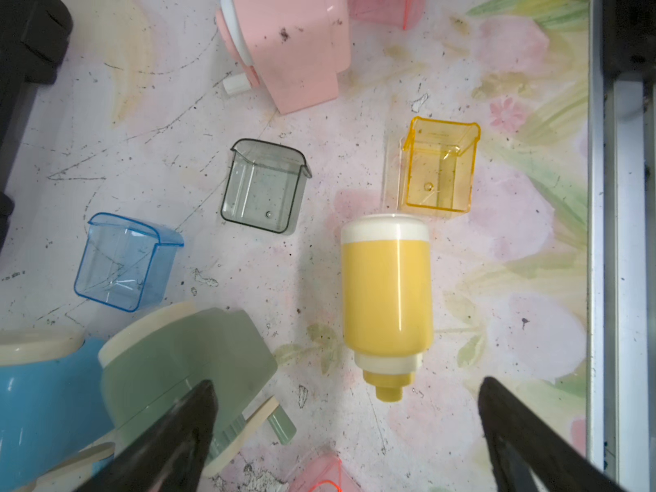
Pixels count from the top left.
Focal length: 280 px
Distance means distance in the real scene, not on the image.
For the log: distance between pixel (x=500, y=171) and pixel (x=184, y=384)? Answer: around 24.4 cm
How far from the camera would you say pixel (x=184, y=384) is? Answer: around 13.7 cm
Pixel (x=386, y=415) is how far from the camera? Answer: around 20.0 cm
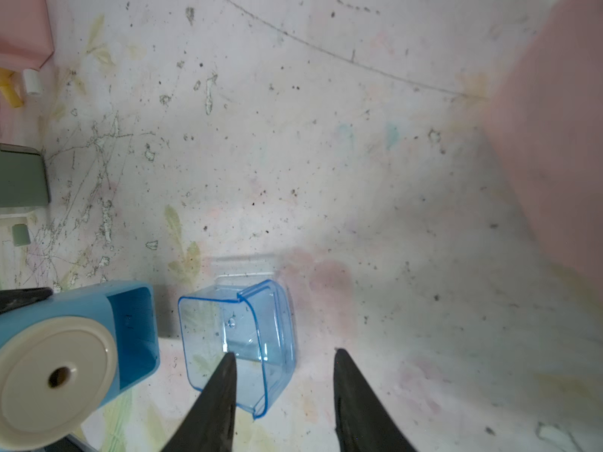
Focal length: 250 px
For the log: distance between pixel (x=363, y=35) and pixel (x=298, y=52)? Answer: around 3.1 cm
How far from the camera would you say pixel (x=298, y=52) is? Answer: around 12.5 cm
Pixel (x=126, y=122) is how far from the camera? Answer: around 18.4 cm
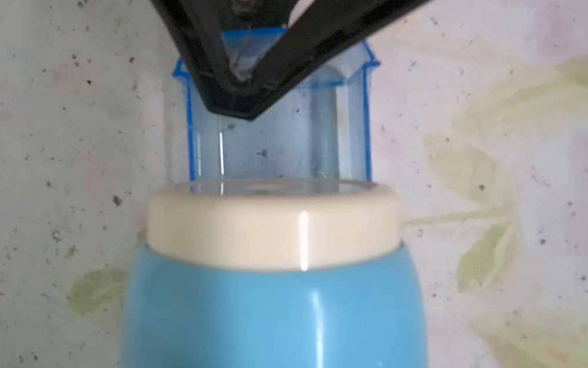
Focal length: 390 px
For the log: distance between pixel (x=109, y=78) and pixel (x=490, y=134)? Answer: around 13.5 cm
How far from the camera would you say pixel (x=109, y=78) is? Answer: around 13.6 cm
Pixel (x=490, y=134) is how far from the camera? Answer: around 13.8 cm
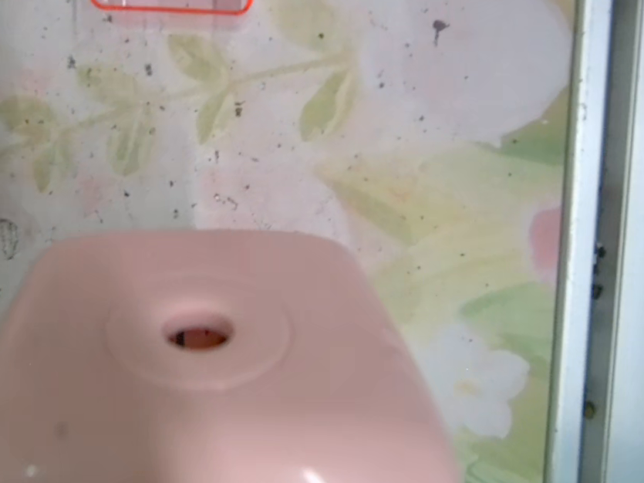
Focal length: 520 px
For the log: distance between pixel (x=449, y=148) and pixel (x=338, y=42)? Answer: around 5.3 cm
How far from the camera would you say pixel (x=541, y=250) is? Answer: around 21.1 cm
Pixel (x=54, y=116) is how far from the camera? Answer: around 17.4 cm
